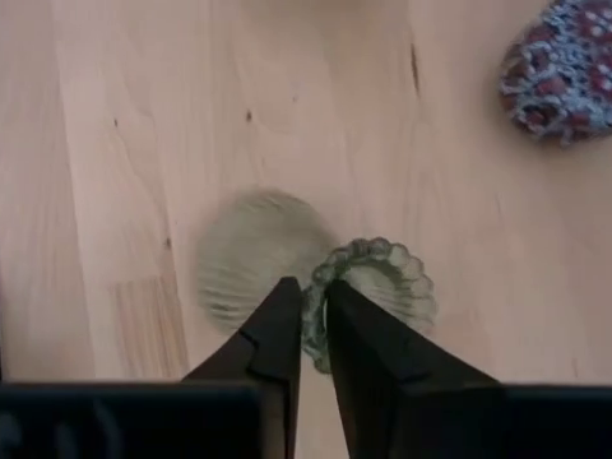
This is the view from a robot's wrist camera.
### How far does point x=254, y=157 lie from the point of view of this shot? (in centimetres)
roughly 20.8 centimetres

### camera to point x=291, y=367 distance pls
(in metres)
roughly 0.067 metres

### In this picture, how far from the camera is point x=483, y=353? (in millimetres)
roughly 198 millimetres

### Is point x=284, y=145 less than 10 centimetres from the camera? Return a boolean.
false

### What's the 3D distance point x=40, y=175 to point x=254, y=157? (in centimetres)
roughly 11.3 centimetres

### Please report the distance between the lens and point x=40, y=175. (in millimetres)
roughly 206 millimetres

